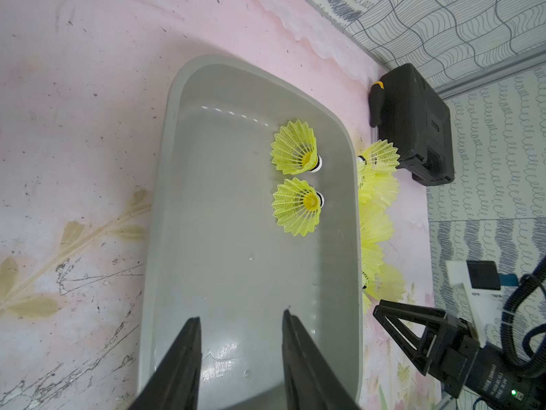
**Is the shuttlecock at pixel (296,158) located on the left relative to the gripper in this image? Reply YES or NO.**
NO

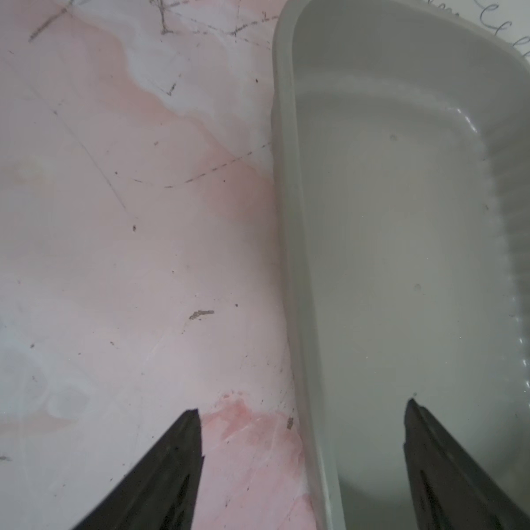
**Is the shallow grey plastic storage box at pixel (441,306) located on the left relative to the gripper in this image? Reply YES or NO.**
NO

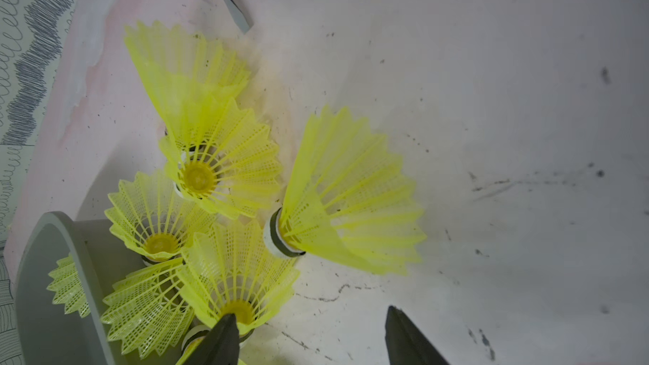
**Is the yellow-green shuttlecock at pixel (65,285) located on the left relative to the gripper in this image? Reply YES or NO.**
YES

